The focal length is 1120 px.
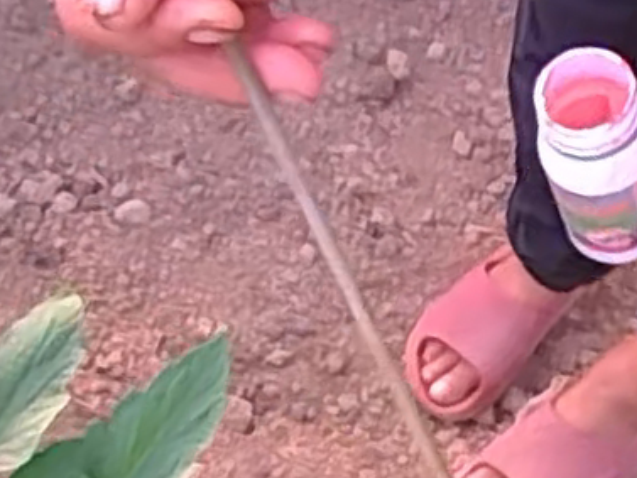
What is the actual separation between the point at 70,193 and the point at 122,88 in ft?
0.43

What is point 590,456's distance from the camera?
1.02 metres

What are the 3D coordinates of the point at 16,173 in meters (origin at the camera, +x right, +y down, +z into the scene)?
(-0.322, -0.070, 1.209)

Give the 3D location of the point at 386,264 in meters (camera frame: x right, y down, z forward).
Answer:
(0.072, 0.027, 1.186)

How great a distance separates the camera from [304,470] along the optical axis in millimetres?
1064

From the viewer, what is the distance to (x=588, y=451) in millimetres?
1017

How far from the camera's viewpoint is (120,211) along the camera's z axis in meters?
1.20

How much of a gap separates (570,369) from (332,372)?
0.813 ft

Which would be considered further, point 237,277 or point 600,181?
point 237,277

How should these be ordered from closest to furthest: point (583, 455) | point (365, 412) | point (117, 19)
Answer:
point (117, 19) < point (583, 455) < point (365, 412)

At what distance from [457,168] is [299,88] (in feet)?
3.03

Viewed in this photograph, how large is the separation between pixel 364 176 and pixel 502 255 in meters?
0.18

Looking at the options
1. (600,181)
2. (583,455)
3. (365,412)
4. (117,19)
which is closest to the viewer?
(117,19)

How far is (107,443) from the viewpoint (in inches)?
19.60

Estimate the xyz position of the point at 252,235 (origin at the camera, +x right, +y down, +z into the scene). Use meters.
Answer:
(-0.070, -0.004, 1.196)

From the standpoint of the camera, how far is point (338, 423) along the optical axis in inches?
43.66

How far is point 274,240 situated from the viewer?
119.6 centimetres

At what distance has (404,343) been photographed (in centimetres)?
112.5

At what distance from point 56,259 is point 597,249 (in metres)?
0.81

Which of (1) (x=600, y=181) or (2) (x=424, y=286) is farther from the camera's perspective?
(2) (x=424, y=286)

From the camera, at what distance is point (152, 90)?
4.066ft

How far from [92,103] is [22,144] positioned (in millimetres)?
86

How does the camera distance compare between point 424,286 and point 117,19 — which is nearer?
point 117,19
